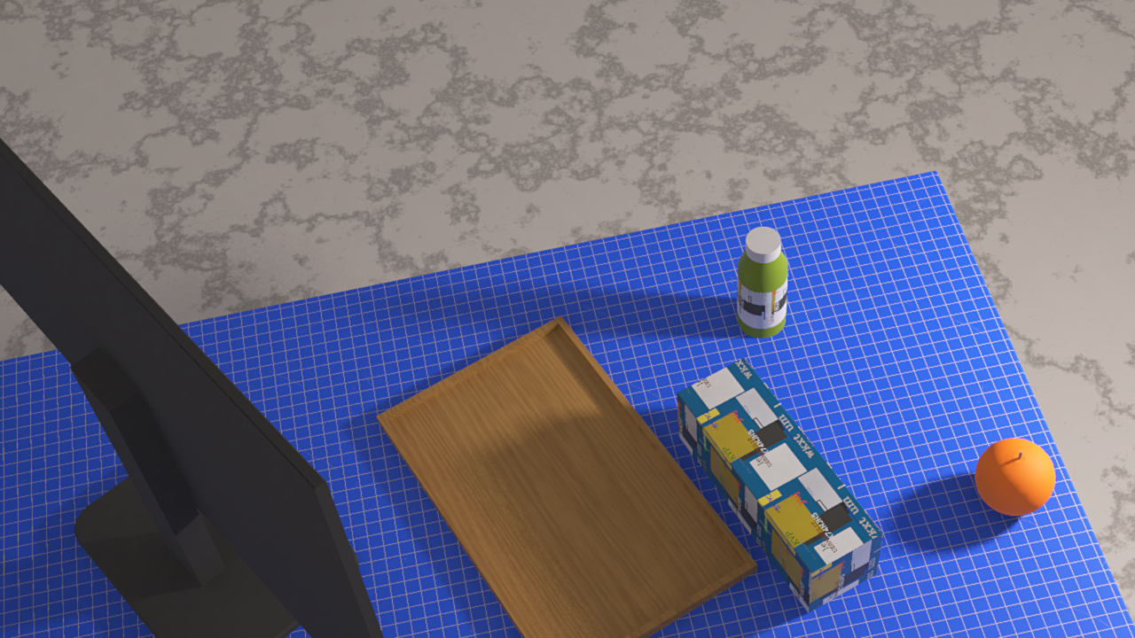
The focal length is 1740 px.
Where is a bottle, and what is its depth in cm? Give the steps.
Pixel: (762, 284)
Edges: (738, 282), (786, 282)
Apparent size = 786 − 738 = 48 px
Real size ≈ 4.2 cm
Depth = focal length × real size / apparent size = 1740 × 4.2 / 48 = 152.2 cm
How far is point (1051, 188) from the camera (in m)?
2.49
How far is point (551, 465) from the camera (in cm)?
151.2
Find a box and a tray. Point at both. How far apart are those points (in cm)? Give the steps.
Box: at (778, 485), depth ≈ 140.6 cm
Tray: at (564, 494), depth ≈ 149.5 cm
Offset across the image ≈ 17.4 cm
Depth offset = 149.5 − 140.6 = 8.9 cm
Distance = √(offset across the image² + depth offset²) = √(17.4² + 8.9²) = 19.5 cm
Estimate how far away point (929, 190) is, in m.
1.66
